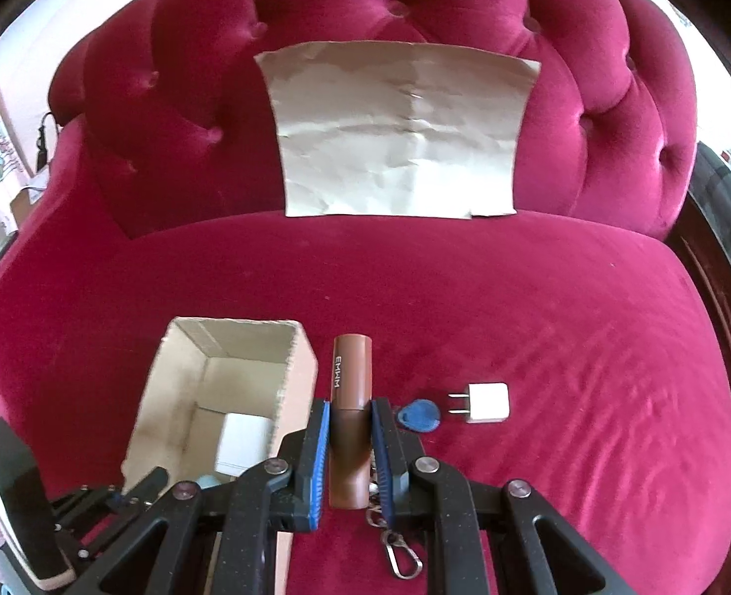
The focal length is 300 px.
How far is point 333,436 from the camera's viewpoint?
109mm

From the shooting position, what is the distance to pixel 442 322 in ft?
0.914

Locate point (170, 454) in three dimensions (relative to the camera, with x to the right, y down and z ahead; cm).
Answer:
(-16.8, 13.1, 19.6)

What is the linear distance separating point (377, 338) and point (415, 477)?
8.00 inches

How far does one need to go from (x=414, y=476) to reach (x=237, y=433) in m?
0.178

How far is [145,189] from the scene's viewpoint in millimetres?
411

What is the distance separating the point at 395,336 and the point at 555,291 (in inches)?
7.40

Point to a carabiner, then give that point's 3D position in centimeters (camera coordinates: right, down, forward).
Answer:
(401,560), at (3.0, 18.9, 16.0)

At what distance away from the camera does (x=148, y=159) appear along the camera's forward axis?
14.81 inches

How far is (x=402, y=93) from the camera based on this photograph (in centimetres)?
29.2

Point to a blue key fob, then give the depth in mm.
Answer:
[421,415], 226 mm

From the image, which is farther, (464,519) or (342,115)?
(342,115)

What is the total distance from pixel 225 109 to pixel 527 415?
0.503 m

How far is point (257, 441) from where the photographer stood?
0.645ft

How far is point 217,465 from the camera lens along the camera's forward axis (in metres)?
0.186

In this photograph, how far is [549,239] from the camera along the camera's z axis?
336 millimetres

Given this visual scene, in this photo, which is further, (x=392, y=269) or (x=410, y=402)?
(x=392, y=269)

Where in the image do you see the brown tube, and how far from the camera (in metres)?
(351, 377), 0.120 metres

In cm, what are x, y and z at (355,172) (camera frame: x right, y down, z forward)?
(-1.2, -16.4, 37.5)

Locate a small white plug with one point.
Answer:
(487,402)

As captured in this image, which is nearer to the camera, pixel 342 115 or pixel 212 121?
pixel 342 115
